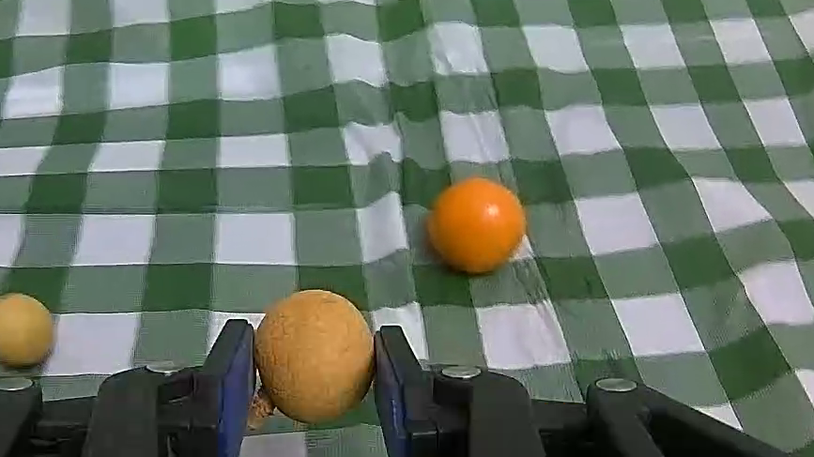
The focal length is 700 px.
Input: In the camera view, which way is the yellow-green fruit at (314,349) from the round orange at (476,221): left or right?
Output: Left
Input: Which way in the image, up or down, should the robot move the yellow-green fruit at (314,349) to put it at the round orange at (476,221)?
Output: Up
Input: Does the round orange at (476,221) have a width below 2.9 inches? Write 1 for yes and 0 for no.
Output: 1
